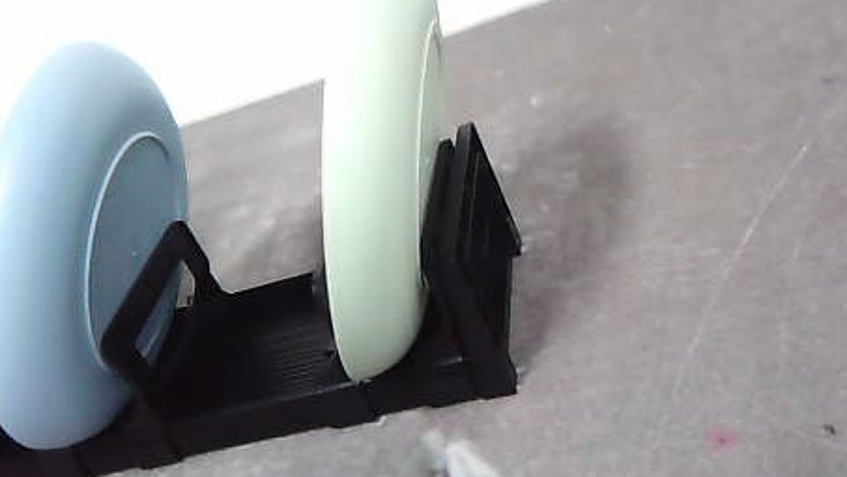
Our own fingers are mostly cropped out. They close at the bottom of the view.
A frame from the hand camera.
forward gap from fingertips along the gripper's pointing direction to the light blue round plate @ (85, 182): 9.1 inches.
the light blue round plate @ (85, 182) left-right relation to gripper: Left.
